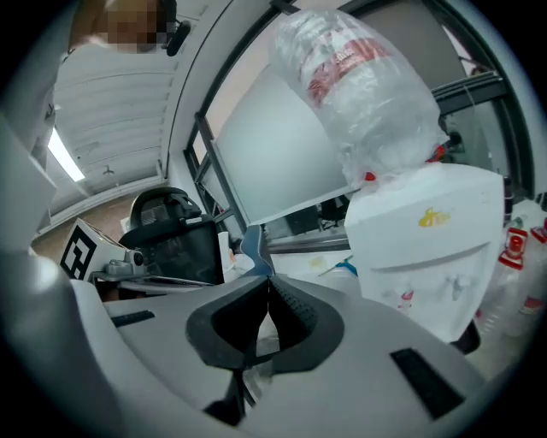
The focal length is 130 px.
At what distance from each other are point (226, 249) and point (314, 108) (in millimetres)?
1376

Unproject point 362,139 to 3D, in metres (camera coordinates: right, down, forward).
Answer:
(0.164, -0.135, 0.178)

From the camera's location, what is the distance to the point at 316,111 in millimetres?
235

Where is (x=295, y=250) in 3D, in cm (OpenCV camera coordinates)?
(24.9, 34.1, 122.3)

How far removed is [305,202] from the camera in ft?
3.427

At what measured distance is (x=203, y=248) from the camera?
0.519 metres

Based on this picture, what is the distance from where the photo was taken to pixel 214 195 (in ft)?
6.845

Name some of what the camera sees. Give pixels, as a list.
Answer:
- dispenser (427, 249)

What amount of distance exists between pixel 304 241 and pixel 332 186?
2.081 ft

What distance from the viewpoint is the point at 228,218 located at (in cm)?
218.5

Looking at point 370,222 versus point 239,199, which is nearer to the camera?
point 370,222

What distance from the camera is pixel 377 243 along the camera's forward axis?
0.173 metres

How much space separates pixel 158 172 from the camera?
2347 millimetres

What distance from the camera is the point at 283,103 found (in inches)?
31.55

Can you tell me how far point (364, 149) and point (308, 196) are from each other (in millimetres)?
831

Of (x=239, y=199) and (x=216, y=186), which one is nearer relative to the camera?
(x=239, y=199)

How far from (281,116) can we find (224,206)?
1543 mm

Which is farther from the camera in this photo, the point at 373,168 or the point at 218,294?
the point at 373,168
